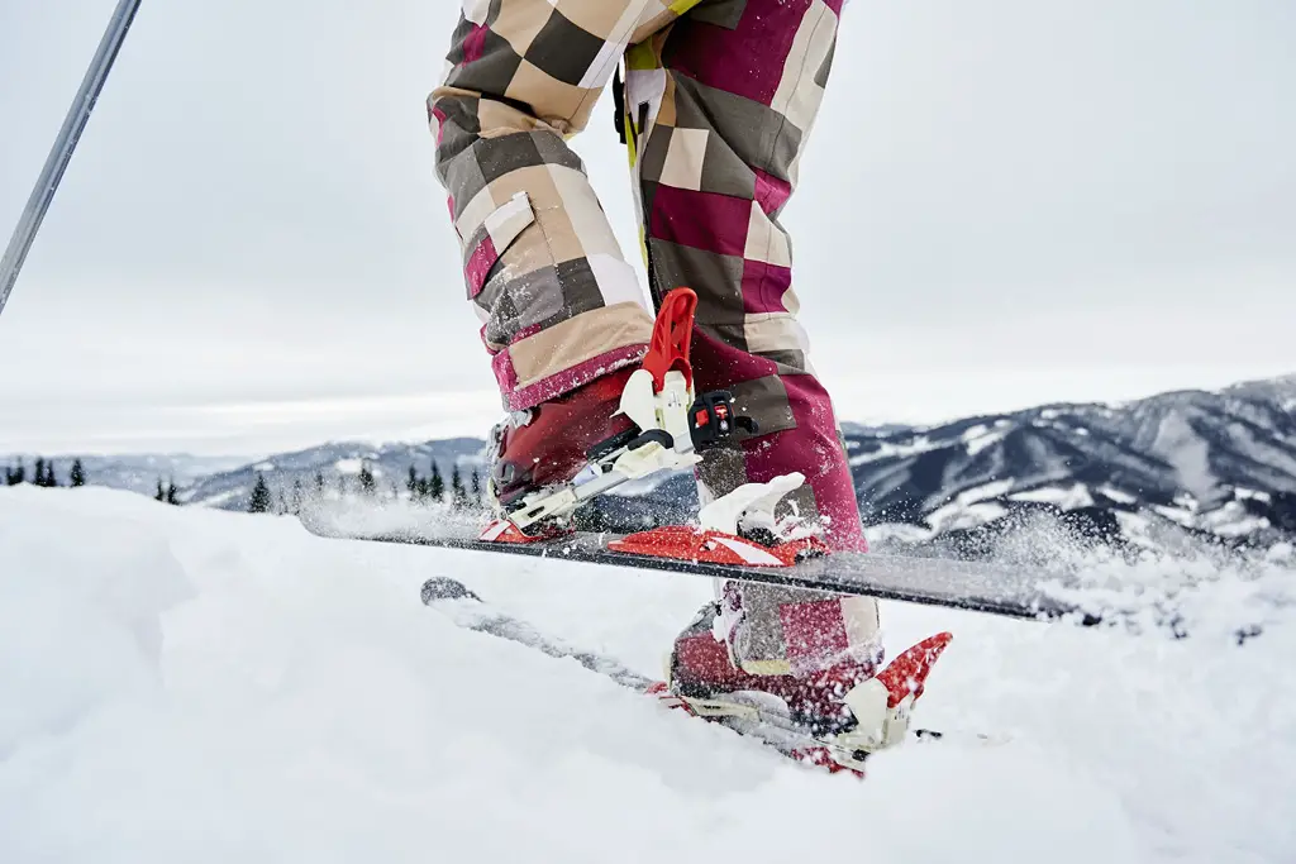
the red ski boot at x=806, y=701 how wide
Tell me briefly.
Roughly 12 cm.
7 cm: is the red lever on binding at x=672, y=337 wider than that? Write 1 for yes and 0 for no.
0
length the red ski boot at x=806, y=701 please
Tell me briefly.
I'd guess 37 cm.
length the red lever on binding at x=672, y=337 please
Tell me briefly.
Roughly 14 cm at its longest.
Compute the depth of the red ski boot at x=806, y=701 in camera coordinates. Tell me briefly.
Close to 132 cm.
